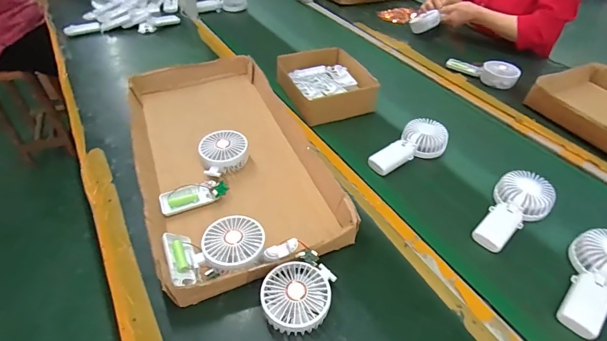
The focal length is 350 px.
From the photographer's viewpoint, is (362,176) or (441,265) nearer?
(441,265)

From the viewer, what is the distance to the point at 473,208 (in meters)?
0.622

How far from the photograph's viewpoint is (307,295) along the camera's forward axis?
1.455 feet

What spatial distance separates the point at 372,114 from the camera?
0.819 m

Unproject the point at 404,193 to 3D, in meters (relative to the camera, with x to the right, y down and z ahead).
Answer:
(0.187, 0.043, 0.656)

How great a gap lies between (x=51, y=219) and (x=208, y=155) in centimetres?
133.2

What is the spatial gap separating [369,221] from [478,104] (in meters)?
0.502

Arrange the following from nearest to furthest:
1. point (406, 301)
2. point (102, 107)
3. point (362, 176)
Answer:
point (406, 301) < point (362, 176) < point (102, 107)

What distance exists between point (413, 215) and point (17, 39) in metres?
1.591

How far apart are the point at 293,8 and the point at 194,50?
1.449 ft

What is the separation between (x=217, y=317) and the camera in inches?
18.41

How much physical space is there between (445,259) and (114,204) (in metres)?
0.557

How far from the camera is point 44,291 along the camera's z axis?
152.3 centimetres

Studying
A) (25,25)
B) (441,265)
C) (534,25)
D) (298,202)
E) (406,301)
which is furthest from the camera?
(25,25)

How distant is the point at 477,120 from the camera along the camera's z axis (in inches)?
31.94

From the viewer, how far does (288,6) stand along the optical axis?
1.372m

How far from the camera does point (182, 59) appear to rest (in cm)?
114.0

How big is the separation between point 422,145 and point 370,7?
881mm

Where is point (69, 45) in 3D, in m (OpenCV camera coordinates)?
(-0.696, -0.371, 1.049)

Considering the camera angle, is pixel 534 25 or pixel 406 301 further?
pixel 534 25

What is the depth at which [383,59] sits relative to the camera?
99.0 cm

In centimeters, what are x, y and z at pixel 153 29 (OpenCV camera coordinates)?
(-46.8, -43.9, 110.2)

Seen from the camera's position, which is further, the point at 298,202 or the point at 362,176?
the point at 362,176
